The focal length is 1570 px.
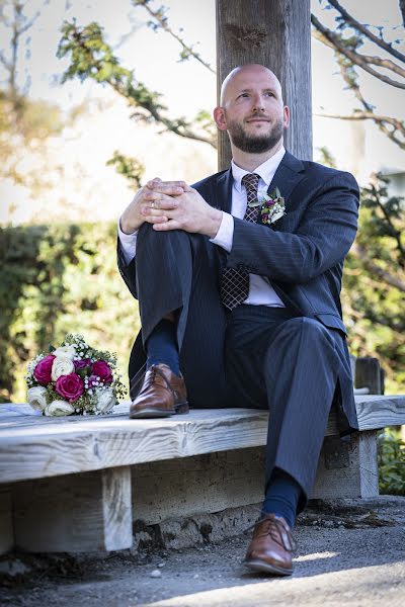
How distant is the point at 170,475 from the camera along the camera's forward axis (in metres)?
5.08

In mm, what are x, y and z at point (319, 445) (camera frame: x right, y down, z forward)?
(340, 413, 4550)

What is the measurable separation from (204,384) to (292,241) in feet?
1.98

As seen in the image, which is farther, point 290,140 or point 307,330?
point 290,140

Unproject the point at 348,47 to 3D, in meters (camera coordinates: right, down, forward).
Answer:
(0.82, -1.43, 8.73)

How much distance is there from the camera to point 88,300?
45.2 feet

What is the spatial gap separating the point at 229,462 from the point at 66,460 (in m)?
1.70

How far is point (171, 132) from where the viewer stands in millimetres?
9786

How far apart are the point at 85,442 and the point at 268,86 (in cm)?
251

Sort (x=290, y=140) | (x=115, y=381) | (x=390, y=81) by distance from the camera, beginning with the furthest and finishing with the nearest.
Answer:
(x=390, y=81)
(x=290, y=140)
(x=115, y=381)

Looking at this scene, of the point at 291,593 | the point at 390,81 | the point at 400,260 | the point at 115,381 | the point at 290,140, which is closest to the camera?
the point at 291,593

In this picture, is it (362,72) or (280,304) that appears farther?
(362,72)

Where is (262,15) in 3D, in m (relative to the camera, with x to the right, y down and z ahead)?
(0.25, -1.20, 6.51)

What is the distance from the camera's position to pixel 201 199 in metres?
5.11

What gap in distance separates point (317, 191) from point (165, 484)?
49.5 inches

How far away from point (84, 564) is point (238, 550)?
2.17 ft

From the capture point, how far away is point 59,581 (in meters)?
4.19

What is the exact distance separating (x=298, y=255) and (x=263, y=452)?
968 mm

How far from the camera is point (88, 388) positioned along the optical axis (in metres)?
5.29

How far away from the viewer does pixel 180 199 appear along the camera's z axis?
500cm

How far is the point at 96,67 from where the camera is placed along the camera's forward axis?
380 inches

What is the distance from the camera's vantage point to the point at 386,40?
8.48 meters

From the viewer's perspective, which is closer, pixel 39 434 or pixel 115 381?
pixel 39 434
